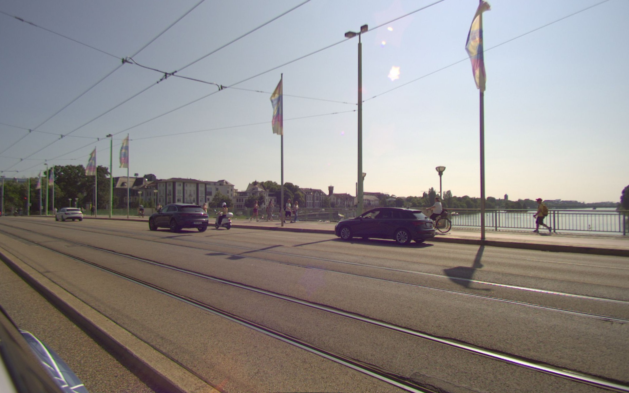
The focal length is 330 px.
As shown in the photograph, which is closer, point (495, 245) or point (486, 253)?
point (486, 253)

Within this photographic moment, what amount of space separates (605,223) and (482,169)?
634cm

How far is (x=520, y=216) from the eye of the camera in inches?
646

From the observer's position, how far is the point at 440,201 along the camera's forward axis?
52.2 feet

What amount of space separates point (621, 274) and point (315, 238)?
10.1 m

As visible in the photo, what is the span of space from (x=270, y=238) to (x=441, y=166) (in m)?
10.9

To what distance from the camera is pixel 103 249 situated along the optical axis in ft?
34.9

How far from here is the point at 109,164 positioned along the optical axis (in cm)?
4296

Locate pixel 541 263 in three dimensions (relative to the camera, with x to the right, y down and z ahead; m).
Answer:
(5.92, 1.68, 8.35)

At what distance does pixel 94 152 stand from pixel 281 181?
39.2 meters

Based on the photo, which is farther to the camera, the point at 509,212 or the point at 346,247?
the point at 509,212

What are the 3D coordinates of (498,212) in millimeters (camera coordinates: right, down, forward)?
(9951, 870, 17188)

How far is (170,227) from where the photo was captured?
18.5m

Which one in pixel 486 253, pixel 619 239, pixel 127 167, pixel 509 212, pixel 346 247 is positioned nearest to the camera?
pixel 486 253

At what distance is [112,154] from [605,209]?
49057mm

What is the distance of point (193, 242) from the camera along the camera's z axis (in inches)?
484

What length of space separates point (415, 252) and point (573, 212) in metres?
10.0

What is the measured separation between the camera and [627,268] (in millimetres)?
7626

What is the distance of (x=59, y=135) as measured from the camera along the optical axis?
59.0ft

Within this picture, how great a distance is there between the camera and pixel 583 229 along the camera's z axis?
14.9m

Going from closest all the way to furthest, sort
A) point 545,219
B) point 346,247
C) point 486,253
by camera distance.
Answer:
1. point 486,253
2. point 346,247
3. point 545,219

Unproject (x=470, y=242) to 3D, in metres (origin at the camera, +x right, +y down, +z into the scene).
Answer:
(6.51, 1.86, 13.18)
